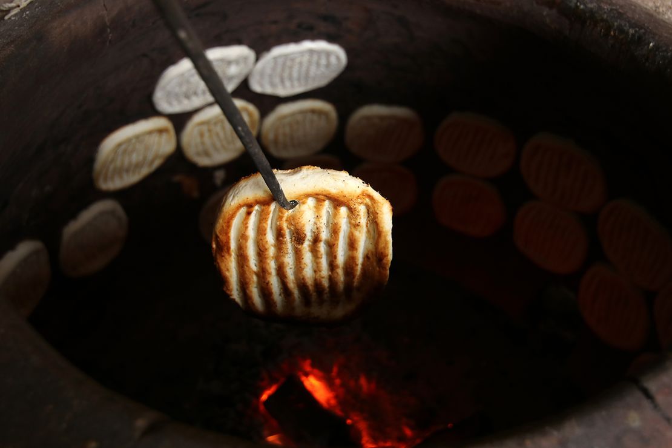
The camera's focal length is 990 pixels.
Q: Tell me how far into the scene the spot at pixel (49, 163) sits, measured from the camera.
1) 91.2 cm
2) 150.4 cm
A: 1) 91.2 cm
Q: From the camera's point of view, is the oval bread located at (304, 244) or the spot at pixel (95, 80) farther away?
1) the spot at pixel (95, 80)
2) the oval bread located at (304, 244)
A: 1) the spot at pixel (95, 80)
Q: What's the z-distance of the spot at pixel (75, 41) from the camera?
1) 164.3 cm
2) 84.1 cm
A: 2) 84.1 cm
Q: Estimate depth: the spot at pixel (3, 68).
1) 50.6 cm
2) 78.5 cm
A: 2) 78.5 cm
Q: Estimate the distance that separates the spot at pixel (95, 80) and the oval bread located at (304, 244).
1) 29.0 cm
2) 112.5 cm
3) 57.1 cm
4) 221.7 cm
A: 1) 29.0 cm
